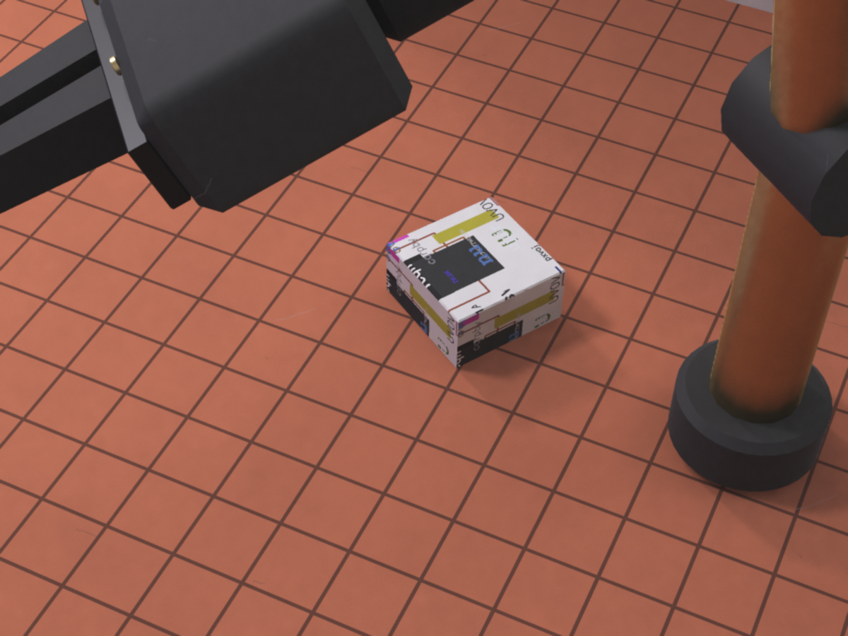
Query: Depth reading at the box located at x=474, y=280? No need to be exact. Use a full sentence.
Result: In this image, the depth of the box located at x=474, y=280 is roughly 74 cm.
Query: Depth reading at point x=121, y=115? No need to be exact. Use a full sentence.
Result: In this image, the depth of point x=121, y=115 is roughly 37 cm.
Query: Depth reading at point x=766, y=446? No need to be exact. Use a full sentence.
Result: In this image, the depth of point x=766, y=446 is roughly 67 cm.
Query: Depth reading at point x=220, y=202? No need to be exact. Use a full sentence.
Result: In this image, the depth of point x=220, y=202 is roughly 37 cm.
Query: Depth reading at point x=338, y=118? No need to be exact. Use a full sentence.
Result: In this image, the depth of point x=338, y=118 is roughly 37 cm.
Query: Depth reading at point x=216, y=503? No need to be exact. Use a full sentence.
Result: In this image, the depth of point x=216, y=503 is roughly 69 cm.
